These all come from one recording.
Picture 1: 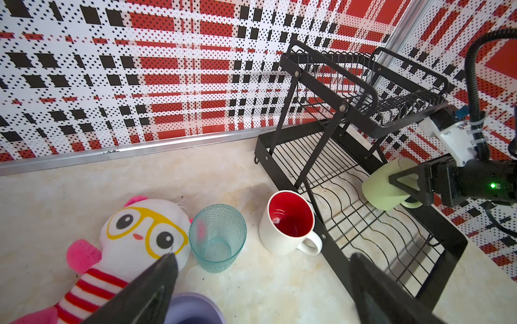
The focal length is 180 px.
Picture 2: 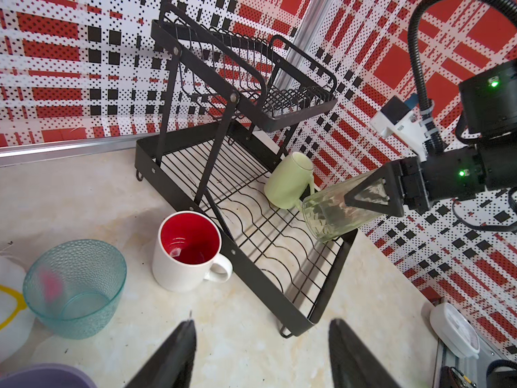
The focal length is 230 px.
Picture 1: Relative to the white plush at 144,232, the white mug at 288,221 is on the right in the image.
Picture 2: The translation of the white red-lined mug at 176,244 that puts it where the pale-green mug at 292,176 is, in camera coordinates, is 8 inches to the right, 4 inches up and 5 inches forward.
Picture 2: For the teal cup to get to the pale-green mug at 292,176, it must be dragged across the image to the right.
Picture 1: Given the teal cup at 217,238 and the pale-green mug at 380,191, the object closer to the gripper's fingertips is the teal cup.
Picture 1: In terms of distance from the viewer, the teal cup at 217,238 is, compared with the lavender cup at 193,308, farther.
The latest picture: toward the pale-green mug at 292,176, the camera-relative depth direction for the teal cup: farther
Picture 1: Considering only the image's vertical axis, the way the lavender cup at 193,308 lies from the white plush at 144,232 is down.
